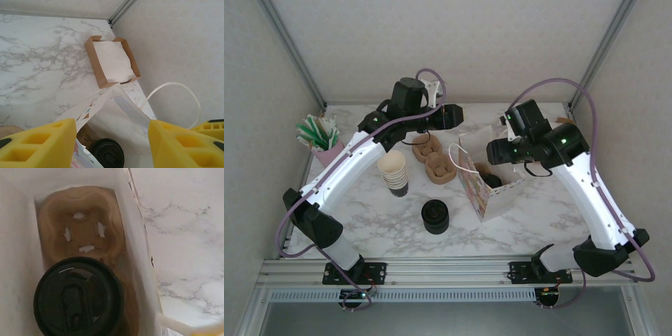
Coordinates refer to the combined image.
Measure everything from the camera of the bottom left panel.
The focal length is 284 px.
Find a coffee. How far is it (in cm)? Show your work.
Position in the image: (78, 302)
Edge pixels: (33, 304), (124, 304)
Apparent size = 124 − 33 = 91 px
Actual size ≈ 8.7 cm
Distance from the camera = focal length × actual size ÷ apparent size = 284 × 8.7 ÷ 91 = 27.2 cm
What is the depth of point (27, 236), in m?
0.33
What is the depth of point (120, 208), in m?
0.37
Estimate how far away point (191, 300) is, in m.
0.39
